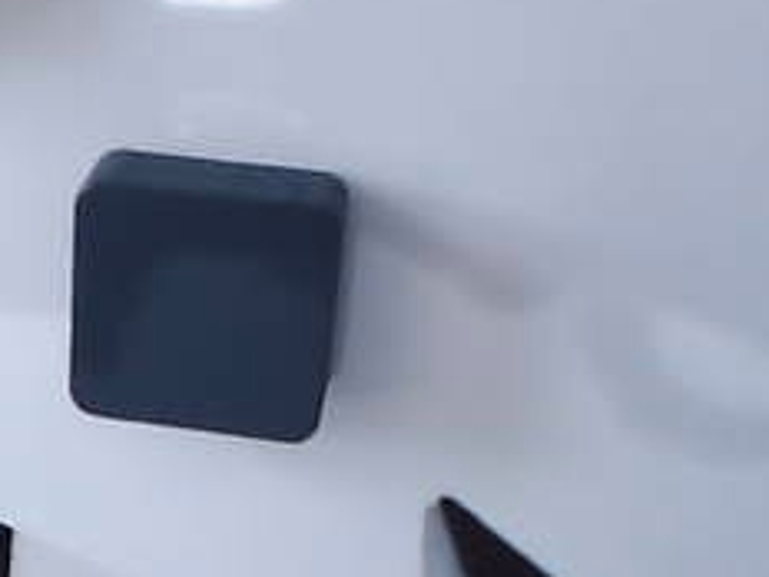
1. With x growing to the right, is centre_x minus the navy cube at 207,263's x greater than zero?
yes
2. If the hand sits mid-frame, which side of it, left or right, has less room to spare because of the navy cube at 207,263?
left
